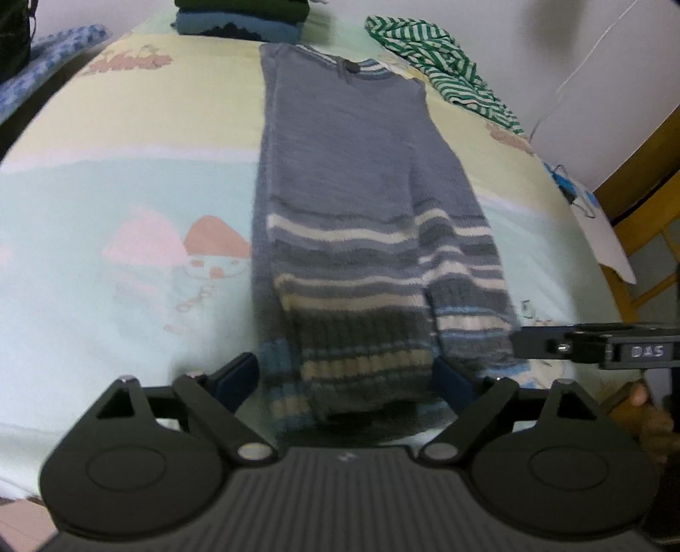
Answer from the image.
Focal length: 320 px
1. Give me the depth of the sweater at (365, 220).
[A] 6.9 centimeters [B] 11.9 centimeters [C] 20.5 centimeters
C
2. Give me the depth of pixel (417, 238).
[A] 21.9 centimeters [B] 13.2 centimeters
A
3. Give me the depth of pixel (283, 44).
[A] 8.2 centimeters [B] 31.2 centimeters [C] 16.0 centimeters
B
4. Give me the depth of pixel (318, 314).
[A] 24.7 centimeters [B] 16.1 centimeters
B
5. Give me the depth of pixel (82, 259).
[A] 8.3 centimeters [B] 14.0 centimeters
B
